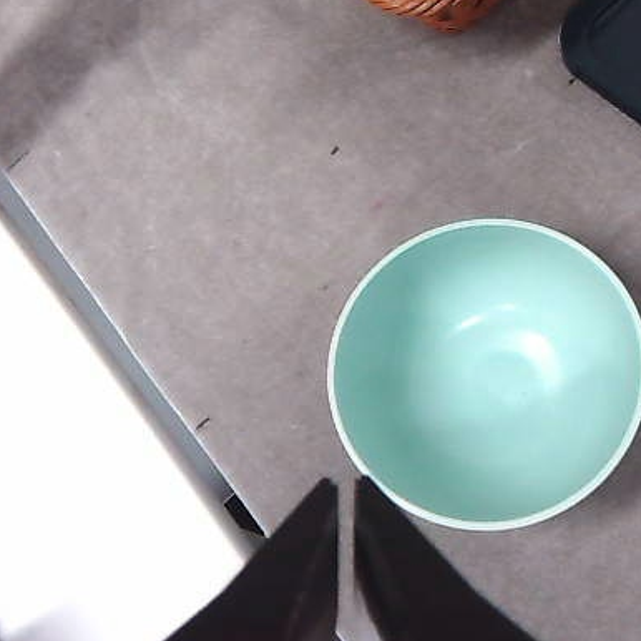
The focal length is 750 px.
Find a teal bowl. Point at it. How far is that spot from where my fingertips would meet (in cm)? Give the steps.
Where the fingertips would meet: at (348, 503), depth ~ 12.3 cm
Teal bowl: at (490, 371), depth ~ 32.8 cm
Ahead = object depth - fingertip depth = 32.8 - 12.3 = 20.5 cm
Right of the fingertips ~ 6.4 cm
Down from the fingertips ~ -0.9 cm
Distance = sqrt(ahead**2 + right**2 + down**2) = sqrt(20.5**2 + 6.4**2 + (-0.9)**2) = 21.5 cm
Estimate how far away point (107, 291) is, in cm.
41.2
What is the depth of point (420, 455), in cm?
31.5
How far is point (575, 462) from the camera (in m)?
0.274
